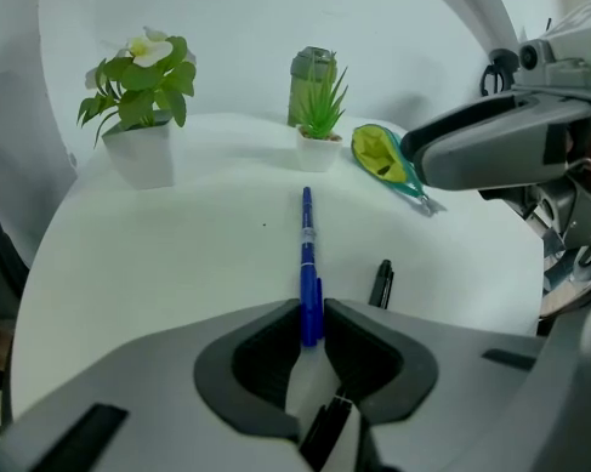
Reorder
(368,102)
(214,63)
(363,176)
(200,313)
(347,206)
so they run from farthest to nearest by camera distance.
(368,102) → (214,63) → (363,176) → (347,206) → (200,313)

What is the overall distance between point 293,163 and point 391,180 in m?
0.14

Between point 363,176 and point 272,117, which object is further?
point 272,117

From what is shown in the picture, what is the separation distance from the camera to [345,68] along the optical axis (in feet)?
1.34

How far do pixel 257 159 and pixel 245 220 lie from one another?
110 millimetres

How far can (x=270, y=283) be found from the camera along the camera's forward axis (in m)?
0.12

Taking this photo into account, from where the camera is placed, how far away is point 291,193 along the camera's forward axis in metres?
0.19

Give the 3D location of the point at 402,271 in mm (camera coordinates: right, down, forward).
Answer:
(89, 32, 141)

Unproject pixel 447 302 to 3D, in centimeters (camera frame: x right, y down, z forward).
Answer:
(12.5, 6.1, 12.4)

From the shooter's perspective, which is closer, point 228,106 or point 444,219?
point 444,219

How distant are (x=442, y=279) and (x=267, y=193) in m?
0.19

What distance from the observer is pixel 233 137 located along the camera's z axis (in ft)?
0.87

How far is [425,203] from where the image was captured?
7.69 inches

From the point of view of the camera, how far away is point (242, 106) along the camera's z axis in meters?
0.42

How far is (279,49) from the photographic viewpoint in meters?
0.33

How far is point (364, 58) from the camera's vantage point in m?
0.39

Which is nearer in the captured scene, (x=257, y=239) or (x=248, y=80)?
(x=257, y=239)

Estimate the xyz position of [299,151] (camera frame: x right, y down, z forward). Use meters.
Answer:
(0.003, -0.098, 0.198)

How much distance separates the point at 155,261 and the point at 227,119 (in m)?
0.33

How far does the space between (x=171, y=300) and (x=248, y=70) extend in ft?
1.70

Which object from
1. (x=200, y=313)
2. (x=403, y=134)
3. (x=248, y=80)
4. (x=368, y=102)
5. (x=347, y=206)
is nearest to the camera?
(x=200, y=313)

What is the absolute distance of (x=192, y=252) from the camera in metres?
0.13

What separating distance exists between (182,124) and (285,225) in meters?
0.12
